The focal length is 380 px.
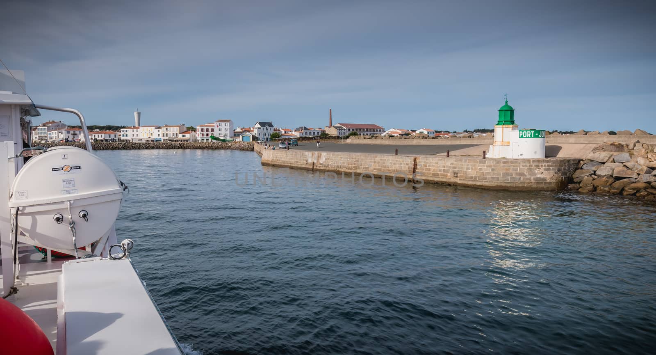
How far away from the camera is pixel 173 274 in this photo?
852 centimetres

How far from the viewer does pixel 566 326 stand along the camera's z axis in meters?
6.30

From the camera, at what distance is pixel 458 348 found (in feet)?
18.4

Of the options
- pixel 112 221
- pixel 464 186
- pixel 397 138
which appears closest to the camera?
pixel 112 221

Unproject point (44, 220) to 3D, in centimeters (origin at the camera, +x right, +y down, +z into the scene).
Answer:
(-374, 57, 507)

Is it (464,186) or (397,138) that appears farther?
(397,138)

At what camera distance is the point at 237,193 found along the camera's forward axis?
21750 millimetres

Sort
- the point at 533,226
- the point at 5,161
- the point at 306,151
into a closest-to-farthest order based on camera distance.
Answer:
the point at 5,161 < the point at 533,226 < the point at 306,151

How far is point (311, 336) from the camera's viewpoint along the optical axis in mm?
5953

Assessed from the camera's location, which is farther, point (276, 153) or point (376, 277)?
point (276, 153)

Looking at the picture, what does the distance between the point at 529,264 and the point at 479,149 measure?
22.2 meters

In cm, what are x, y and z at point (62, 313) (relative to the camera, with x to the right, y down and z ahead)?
(-220, 113, 319)

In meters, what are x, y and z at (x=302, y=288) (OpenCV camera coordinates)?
(-0.52, 2.25, 7.81)

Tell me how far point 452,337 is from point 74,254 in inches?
224

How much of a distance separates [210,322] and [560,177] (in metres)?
20.8

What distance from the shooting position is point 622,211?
15547mm

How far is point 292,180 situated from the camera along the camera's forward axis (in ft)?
91.0

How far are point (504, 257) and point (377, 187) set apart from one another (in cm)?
1402

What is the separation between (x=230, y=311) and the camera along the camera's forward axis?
6.77 meters

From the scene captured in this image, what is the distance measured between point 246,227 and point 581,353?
32.6 feet

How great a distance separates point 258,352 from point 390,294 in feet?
9.64

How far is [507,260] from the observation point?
965cm

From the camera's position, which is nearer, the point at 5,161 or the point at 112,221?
the point at 5,161
